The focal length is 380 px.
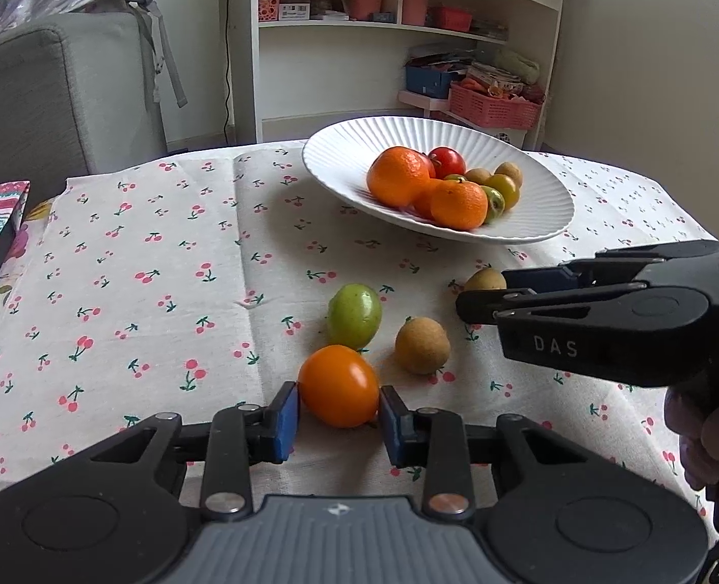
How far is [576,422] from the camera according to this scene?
0.541ft

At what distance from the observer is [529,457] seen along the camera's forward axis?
0.072m

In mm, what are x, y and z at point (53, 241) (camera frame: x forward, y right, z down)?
(239, -254, -45)

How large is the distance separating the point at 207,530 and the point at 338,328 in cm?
13.5

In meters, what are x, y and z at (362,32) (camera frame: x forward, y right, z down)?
(1.100, 0.024, -0.903)

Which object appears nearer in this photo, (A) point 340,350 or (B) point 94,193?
(A) point 340,350

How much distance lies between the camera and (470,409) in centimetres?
16.9

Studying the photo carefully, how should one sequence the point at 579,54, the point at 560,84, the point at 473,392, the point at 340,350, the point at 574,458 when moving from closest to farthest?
the point at 574,458 → the point at 340,350 → the point at 473,392 → the point at 579,54 → the point at 560,84

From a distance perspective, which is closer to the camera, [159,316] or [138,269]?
[159,316]

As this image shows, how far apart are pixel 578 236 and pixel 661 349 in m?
0.255

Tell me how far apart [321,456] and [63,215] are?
30.5 cm

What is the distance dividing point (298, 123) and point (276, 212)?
3.658 ft

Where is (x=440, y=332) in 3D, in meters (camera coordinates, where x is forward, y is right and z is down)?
(0.179, 0.039, 0.019)

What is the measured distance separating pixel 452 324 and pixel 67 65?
1.299ft

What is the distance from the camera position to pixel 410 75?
1236 mm

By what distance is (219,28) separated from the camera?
0.872m

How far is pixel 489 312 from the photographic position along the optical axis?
0.617 ft

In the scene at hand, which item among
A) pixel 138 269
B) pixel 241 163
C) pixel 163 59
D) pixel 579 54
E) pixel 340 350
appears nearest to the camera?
pixel 340 350

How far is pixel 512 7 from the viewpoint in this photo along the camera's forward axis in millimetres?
997

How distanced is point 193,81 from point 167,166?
877 mm

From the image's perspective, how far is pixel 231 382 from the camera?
0.170 metres

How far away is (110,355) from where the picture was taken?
0.172m
